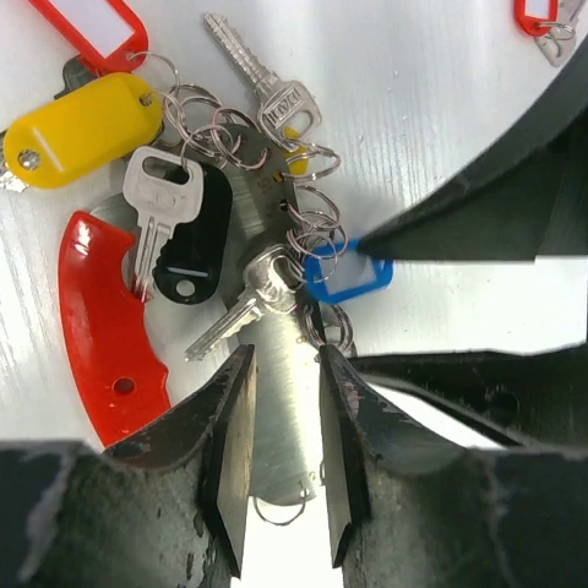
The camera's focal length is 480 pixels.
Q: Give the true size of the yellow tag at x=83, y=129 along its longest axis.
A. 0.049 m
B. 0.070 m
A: A.
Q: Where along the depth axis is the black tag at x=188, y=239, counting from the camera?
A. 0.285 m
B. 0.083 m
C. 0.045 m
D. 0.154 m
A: D.
